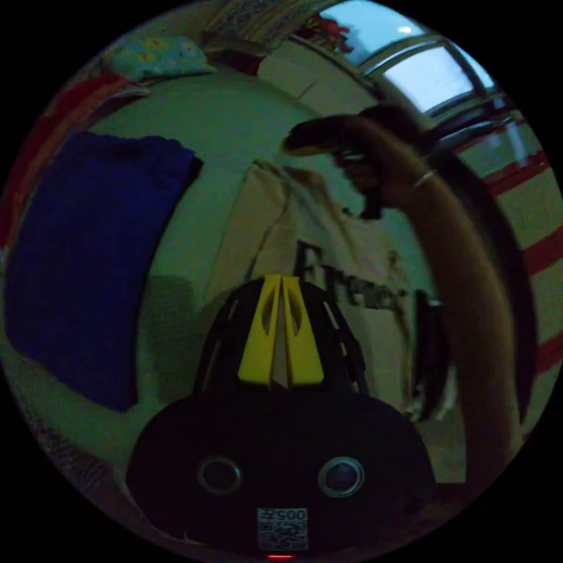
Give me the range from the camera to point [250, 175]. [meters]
0.29 m

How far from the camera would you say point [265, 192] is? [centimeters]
30 cm

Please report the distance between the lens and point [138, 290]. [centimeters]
15 cm

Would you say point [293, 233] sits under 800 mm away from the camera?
yes

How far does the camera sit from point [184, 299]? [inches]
8 in

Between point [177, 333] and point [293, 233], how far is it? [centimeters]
27 cm

